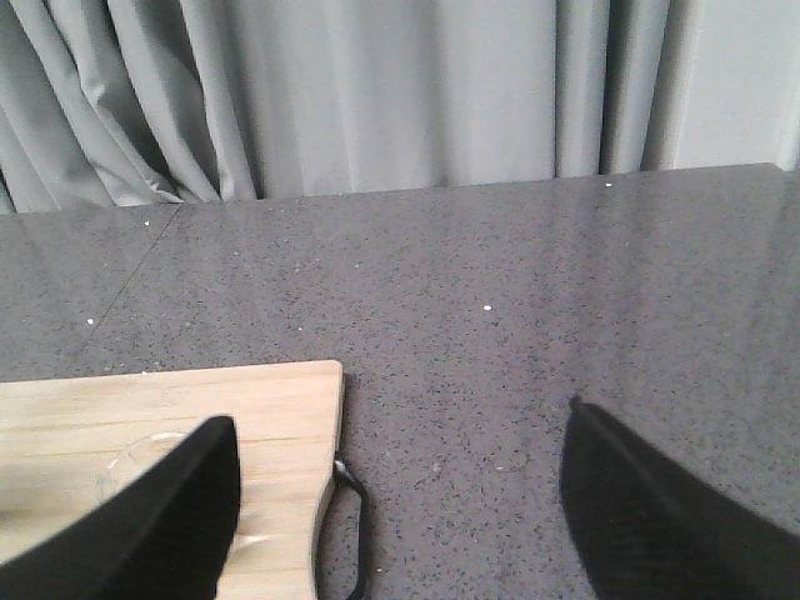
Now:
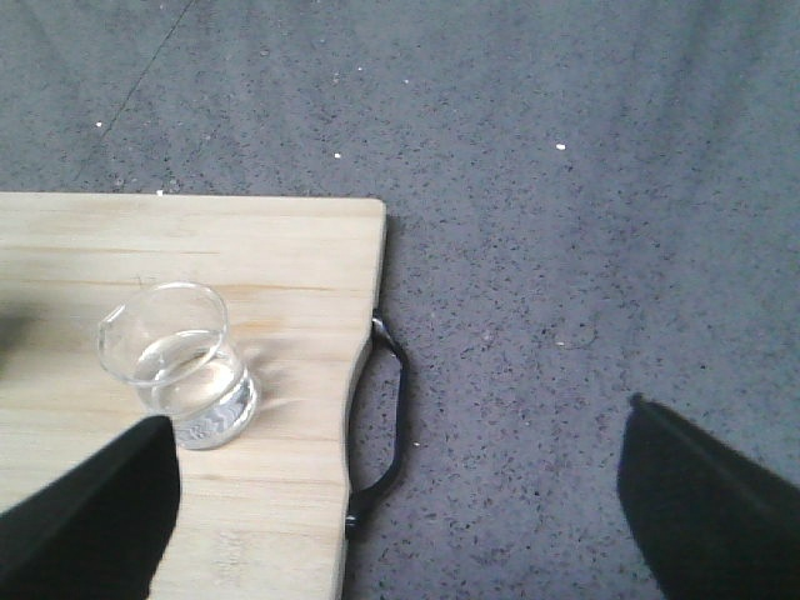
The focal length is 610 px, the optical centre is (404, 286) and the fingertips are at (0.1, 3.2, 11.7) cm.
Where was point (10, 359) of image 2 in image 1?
[9, 524]
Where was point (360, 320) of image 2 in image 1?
[323, 462]
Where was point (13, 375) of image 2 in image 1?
[12, 537]
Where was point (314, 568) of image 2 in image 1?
out of view
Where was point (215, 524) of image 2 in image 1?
out of view
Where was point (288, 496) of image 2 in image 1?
out of view
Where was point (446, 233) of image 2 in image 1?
[396, 384]
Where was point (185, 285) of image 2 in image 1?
[174, 435]
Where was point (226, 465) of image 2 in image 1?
out of view
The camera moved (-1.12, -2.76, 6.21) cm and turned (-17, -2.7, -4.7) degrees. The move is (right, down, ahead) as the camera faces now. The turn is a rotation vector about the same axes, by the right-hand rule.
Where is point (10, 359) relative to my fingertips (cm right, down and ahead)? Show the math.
Same point in image 1: (9, 524)
Lens distortion: small
Without the rotation = (9, 524) rotated by (17, 2.7, 4.7) degrees = (60, 300)
Shift in y = 300 - 359 = -59 px
Pixels from centre = 300 - 286 = 14 px
Depth = (focal length * move down - pixels from centre * move ahead) / shift = (610 * (-2.76) - 14 * 6.21) / (-59) = (-1683.6 - 86.94) / (-59) = -1770.54 / (-59) = 30.0 cm
Right of the camera: about -19.2 cm
Down from the camera: about 3.5 cm
From the fingertips = (right, down, depth) - fingertips = (-19.2, 3.5, 30.0) - (0.1, 3.2, 11.7) = (-19.3, 0.3, 18.3) cm
Would the fingertips close on that exact spot? no
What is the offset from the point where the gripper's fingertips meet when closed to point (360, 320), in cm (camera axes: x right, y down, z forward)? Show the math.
Same point in image 1: (323, 462)
Lens distortion: small
Without the rotation = (323, 462) rotated by (17, 2.7, 4.7) degrees = (348, 270)
Shift in y = 270 - 320 = -50 px
Pixels from centre = 270 - 286 = -16 px
Depth = (focal length * move down - pixels from centre * move ahead) / shift = (610 * (-2.76) - (-16) * 6.21) / (-50) = (-1683.6 - (-99.36)) / (-50) = -1584.24 / (-50) = 31.7 cm
Right of the camera = (x - centre x) * depth / focal length = (360 - 404) * 31.7 / 610 = -2.3 cm
Down from the camera = (y - centre y) * depth / focal length = (320 - 286) * 31.7 / 610 = 1.8 cm
From the fingertips = (right, down, depth) - fingertips = (-2.3, 1.8, 31.7) - (0.1, 3.2, 11.7) = (-2.4, -1.4, 20.0) cm
Would the fingertips close on that exact spot? no
